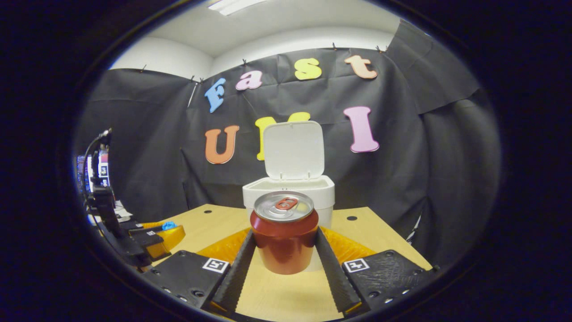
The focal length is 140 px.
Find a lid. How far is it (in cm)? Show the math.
Location: (292, 137)
Endpoints: (264, 152), (323, 149)
Size in the image = sqrt((323 - 264)^2 + (152 - 149)^2) = 59 px
Actual size ≈ 19.3 cm
Depth = focal length * actual size / size in the image = 140 * 19.3 / 59 = 45.8 cm
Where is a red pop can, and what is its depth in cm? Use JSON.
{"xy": [284, 215], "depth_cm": 10.6}
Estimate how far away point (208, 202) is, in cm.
97.6
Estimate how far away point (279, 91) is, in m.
0.855
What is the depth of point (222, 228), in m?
0.587
